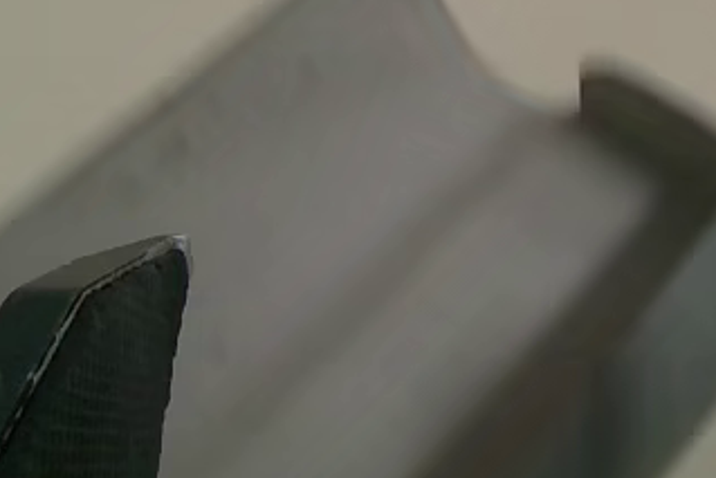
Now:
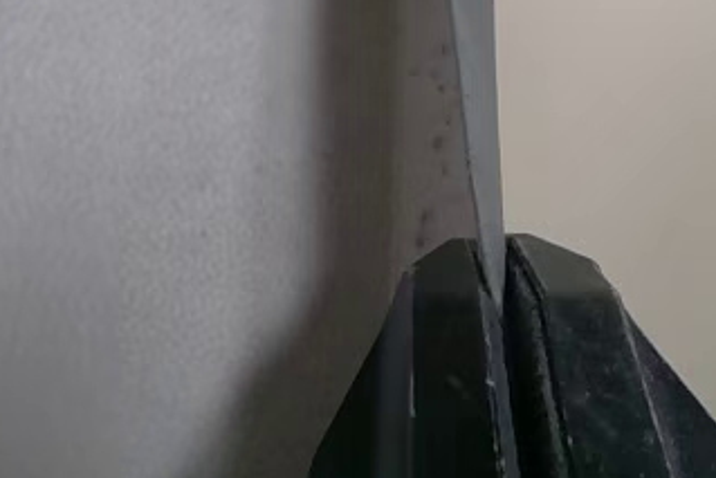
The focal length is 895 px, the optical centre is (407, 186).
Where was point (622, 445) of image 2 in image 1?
on the gripper
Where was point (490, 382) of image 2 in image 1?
on the gripper
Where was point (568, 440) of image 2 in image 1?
on the gripper
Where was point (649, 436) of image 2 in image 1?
on the gripper
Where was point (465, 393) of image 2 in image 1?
on the gripper
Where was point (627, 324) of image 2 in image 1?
on the gripper
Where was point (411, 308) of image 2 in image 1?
on the gripper
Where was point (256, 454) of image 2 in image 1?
out of view
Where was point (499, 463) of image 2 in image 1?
on the gripper
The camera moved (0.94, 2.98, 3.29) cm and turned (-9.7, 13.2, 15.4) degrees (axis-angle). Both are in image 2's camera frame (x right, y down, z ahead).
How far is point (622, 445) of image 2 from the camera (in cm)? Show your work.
Match in image 1: it moves with the camera, so can't triangulate
Depth ≈ 6.2 cm
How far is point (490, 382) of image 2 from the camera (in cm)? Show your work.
Match in image 1: it moves with the camera, so can't triangulate
Depth ≈ 6.7 cm
